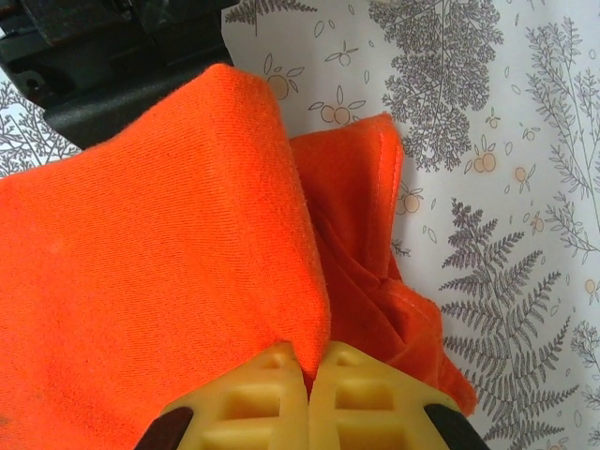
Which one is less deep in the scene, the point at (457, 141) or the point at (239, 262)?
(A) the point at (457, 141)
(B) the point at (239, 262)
B
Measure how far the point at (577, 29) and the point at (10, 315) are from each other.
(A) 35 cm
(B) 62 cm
A
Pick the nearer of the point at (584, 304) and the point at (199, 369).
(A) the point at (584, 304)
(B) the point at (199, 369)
B
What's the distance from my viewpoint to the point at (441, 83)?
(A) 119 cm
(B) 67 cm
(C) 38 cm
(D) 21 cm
D
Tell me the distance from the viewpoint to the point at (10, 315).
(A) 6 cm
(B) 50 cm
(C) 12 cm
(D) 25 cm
C
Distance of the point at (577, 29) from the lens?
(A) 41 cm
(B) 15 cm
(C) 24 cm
C
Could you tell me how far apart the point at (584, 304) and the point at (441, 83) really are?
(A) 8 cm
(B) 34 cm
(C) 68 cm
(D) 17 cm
D
